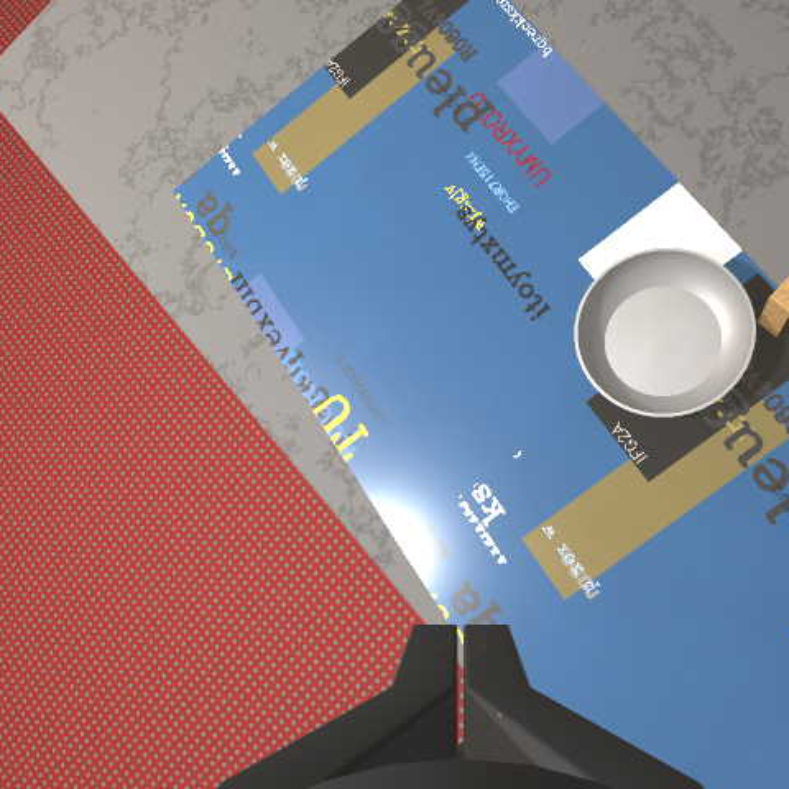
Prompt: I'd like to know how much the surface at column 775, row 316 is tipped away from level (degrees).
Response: 90 degrees

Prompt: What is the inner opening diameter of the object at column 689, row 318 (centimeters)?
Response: 9.8 centimetres

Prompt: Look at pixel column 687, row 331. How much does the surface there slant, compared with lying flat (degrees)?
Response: 0 degrees

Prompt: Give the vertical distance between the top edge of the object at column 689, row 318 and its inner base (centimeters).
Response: 2.4 centimetres

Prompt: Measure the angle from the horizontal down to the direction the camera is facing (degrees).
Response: 68 degrees

